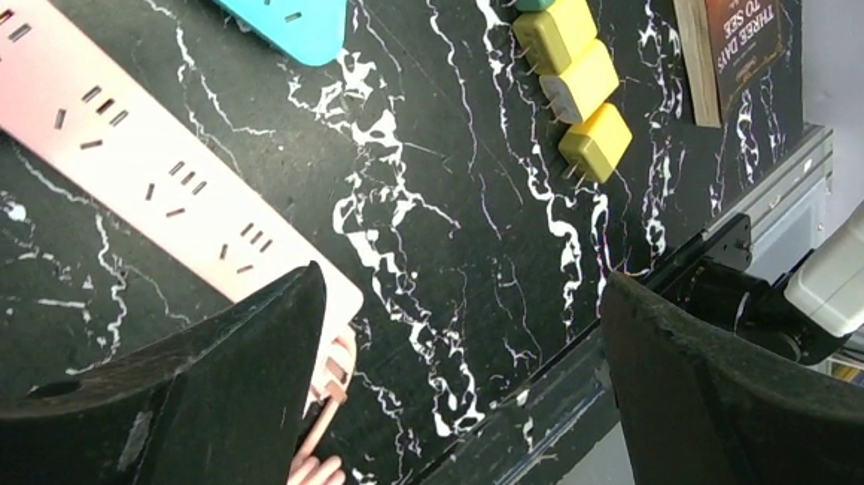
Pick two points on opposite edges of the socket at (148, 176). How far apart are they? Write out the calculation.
Real span ≈ 4.3 cm
Edges: (116, 211), (189, 132)
Span in pixels = √((189 − 116)² + (211 − 132)²) = 108 px
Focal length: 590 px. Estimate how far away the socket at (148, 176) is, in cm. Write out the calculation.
Distance from the camera = focal length × real span ÷ span in pixels = 590 × 4.3 ÷ 108 = 23.5 cm
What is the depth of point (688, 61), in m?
0.49
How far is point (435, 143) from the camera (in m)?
0.36
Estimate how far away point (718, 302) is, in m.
0.53
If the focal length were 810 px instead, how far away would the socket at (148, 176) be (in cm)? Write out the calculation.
Distance from the camera = focal length × real span ÷ span in pixels = 810 × 4.3 ÷ 108 = 32.2 cm
